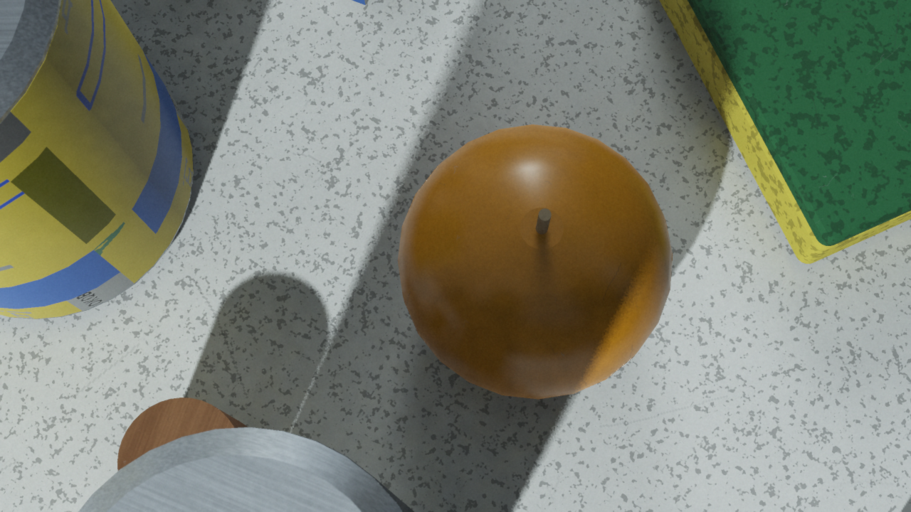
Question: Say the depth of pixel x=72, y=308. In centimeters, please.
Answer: 28.9 cm

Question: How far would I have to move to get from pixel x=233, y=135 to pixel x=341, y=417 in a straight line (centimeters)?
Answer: 7.8 cm

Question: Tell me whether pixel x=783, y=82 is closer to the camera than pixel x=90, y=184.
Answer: no

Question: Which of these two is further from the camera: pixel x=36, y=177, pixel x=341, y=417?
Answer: pixel x=341, y=417

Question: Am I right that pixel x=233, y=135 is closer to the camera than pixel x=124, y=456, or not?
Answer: no

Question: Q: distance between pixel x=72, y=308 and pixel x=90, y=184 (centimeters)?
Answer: 5.9 cm

